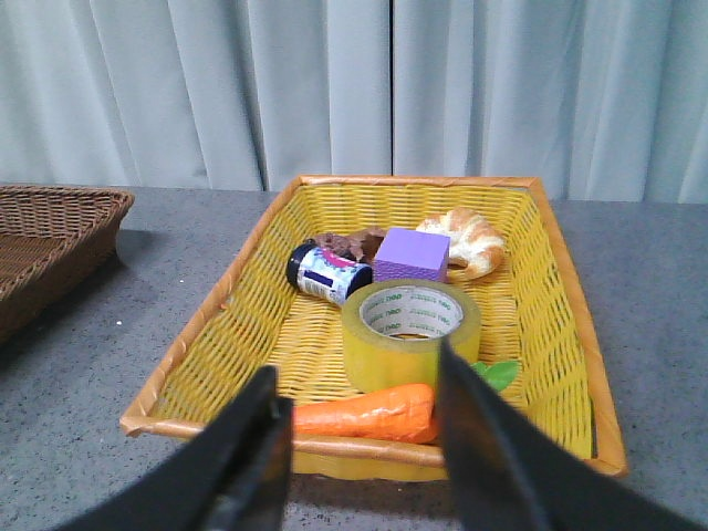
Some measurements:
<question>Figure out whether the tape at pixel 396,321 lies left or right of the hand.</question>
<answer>Right.</answer>
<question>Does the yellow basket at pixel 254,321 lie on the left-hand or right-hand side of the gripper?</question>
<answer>Left.</answer>
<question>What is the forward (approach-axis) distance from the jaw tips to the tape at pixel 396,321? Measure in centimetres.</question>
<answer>33.4 centimeters.</answer>
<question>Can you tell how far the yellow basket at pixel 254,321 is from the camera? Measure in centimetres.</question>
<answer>48.0 centimeters.</answer>
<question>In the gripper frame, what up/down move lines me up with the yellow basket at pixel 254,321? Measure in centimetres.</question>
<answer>Down 15.4 centimeters.</answer>
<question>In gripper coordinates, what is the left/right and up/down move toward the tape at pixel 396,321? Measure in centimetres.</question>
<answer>Right 3.5 centimeters; down 15.6 centimeters.</answer>
